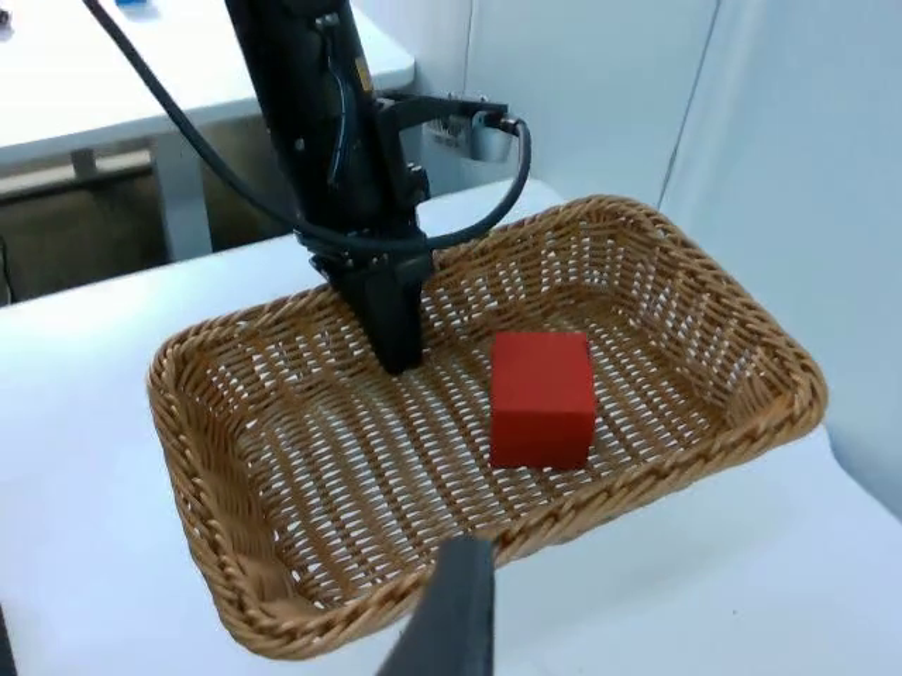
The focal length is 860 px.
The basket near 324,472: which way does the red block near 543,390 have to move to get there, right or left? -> Left
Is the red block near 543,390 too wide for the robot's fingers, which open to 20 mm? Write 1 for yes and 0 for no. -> 1
